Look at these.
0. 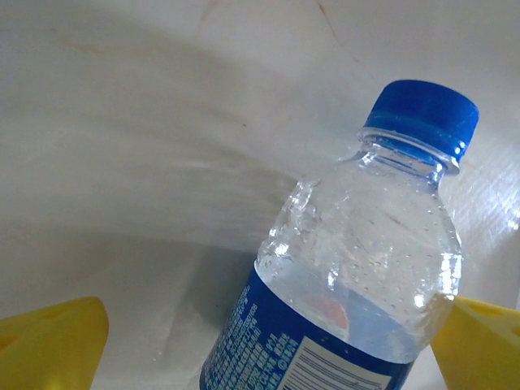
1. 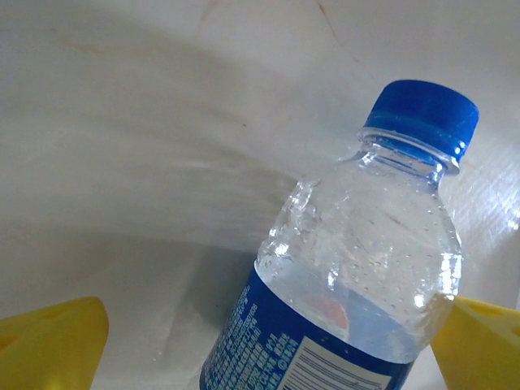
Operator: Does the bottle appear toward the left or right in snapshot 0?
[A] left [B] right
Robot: [B]
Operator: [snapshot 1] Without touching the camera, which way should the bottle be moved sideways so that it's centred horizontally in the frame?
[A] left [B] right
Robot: [A]
